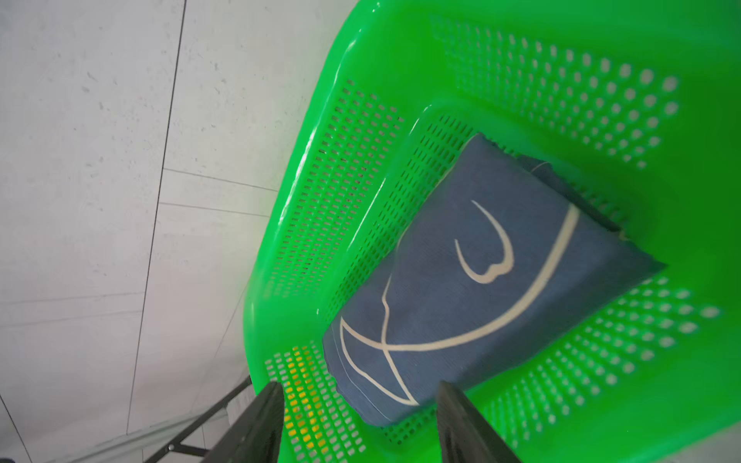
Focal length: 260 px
Q: Is the pillowcase inside 30 cm of the manipulator's finger tips? (yes/no)
A: yes
Q: How far must I push the gripper forward so the fingertips line up with the green basket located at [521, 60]?
A: 10.7 cm
Q: Tell me how to nudge the arm so it's aiming right at the green basket.
A: right: 8.7 cm / up: 10.7 cm
